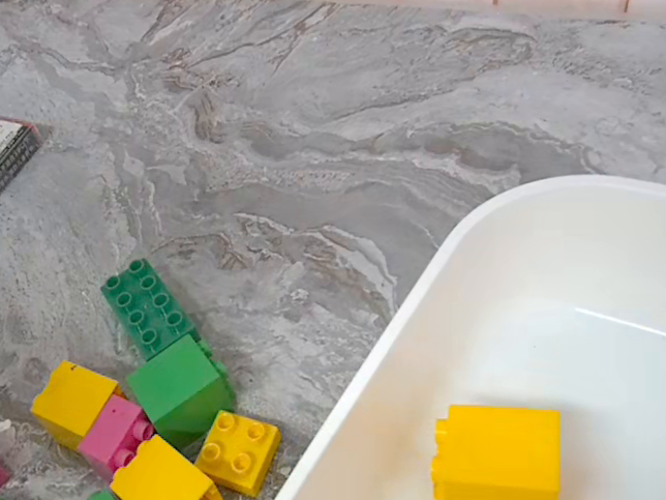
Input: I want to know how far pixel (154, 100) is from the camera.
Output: ~52.5 centimetres
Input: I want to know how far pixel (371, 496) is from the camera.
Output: ~29.0 centimetres
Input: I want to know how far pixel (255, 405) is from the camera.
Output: ~34.3 centimetres
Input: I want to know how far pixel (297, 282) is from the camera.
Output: ~39.1 centimetres
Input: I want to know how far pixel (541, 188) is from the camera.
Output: ~31.7 centimetres
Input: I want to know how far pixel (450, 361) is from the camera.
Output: ~32.6 centimetres
